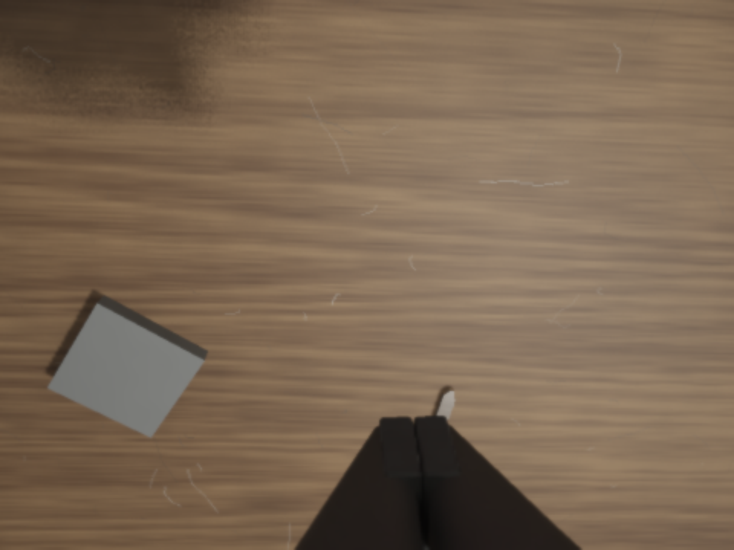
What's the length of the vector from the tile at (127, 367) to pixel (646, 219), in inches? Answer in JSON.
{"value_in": 9.0}
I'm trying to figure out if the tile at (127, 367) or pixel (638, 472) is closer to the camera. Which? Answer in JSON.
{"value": "tile at (127, 367)"}
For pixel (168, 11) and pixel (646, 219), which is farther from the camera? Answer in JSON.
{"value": "pixel (646, 219)"}
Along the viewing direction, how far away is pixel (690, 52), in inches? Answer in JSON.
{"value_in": 8.3}
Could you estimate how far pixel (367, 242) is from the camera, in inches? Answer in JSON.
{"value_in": 9.2}
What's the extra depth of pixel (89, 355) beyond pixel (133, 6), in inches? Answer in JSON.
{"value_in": 1.7}
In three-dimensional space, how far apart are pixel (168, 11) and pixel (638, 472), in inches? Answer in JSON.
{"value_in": 11.9}
